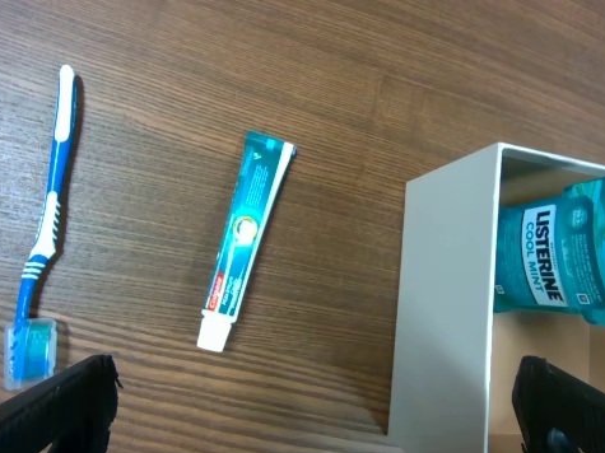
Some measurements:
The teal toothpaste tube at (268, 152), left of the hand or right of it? Left
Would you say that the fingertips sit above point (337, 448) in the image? Yes
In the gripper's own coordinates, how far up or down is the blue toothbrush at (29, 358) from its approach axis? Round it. 0.09 meters down
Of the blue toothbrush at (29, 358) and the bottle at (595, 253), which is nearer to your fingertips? The bottle
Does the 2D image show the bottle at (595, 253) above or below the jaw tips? Above
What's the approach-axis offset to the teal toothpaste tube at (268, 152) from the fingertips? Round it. 0.20 meters
